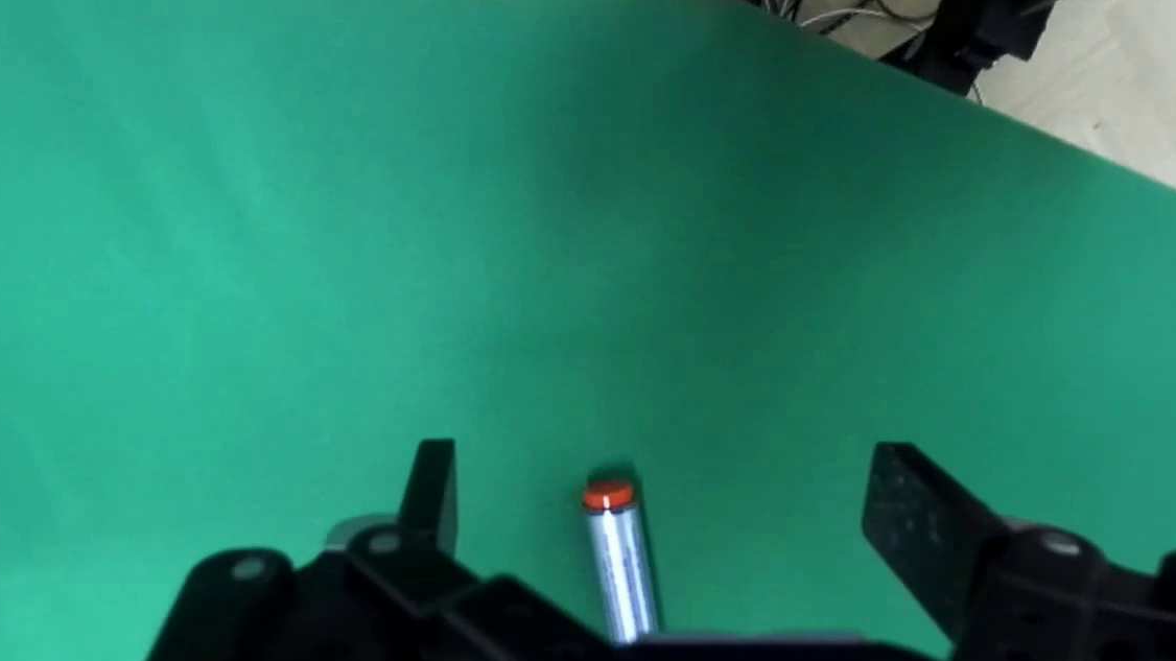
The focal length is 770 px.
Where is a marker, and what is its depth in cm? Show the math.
Position in the image: (624, 574)
Edge pixels: (595, 558), (648, 549)
Span in pixels = sqrt((648 - 595)**2 + (558 - 549)**2) = 54 px
True span ~ 1.9 cm
Distance = focal length * true span / span in pixels = 770 * 1.9 / 54 = 27.1 cm
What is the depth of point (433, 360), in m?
0.270
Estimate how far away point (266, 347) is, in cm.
27.0
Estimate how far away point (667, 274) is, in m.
0.265
